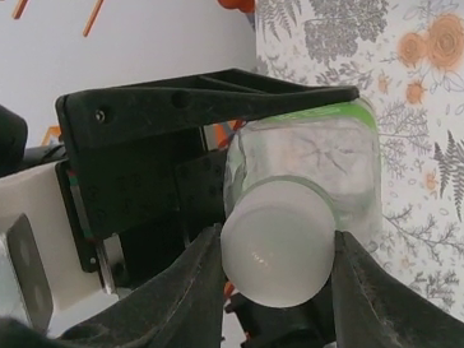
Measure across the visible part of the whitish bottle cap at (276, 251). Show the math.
True size ~ 3.6 cm
Opposite edges: (274, 306), (281, 177)
Size in pixels = sqrt((281 - 274)**2 + (306 - 177)**2) = 129 px
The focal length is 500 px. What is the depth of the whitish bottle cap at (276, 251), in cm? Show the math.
Depth = focal length * true size / size in pixels = 500 * 3.6 / 129 = 14.0 cm
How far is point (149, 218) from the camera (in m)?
0.229
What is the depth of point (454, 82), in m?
0.410
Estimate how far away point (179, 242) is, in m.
0.249
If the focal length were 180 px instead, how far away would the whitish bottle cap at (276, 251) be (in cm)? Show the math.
Depth = focal length * true size / size in pixels = 180 * 3.6 / 129 = 5.0 cm
